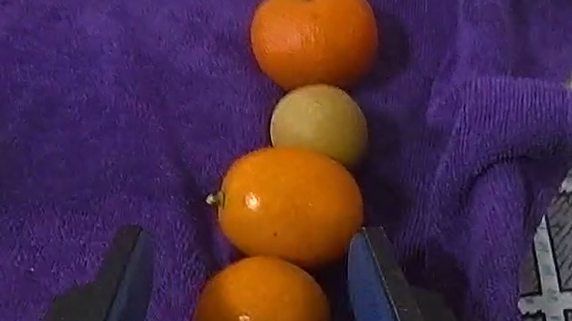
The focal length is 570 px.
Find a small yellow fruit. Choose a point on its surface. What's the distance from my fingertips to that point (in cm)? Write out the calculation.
Where the fingertips would meet: pixel (256, 252), depth ≈ 12.9 cm
Small yellow fruit: pixel (320, 123), depth ≈ 14.9 cm
Ahead = object depth − fingertip depth = 14.9 − 12.9 = 2.0 cm
Right of the fingertips ≈ 1.7 cm
Down from the fingertips ≈ -3.0 cm
Distance = √(ahead² + right² + down²) = √(2.0² + 1.7² + (-3.0)²) = 4.0 cm
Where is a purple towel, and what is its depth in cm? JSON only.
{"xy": [58, 44], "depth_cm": 21.9}
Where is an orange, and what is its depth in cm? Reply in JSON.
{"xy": [313, 30], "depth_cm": 17.0}
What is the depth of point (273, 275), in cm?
11.6
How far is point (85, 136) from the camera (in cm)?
18.3
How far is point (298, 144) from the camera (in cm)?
14.7
